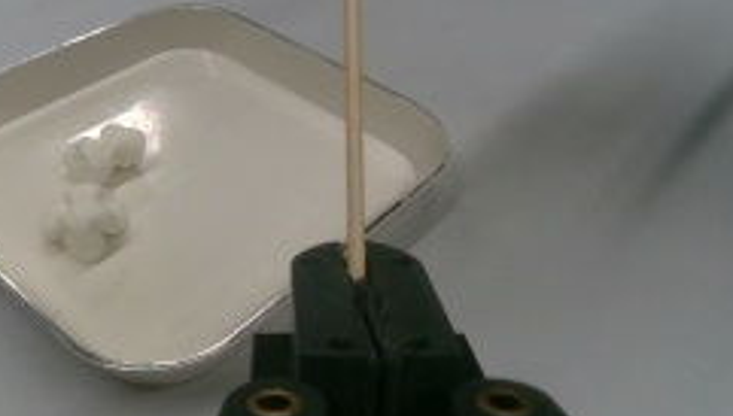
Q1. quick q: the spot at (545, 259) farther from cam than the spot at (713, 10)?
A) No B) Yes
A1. A

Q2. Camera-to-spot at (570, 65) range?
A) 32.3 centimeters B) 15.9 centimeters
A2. A

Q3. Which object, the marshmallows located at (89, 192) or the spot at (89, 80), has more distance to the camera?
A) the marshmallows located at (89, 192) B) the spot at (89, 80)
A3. B

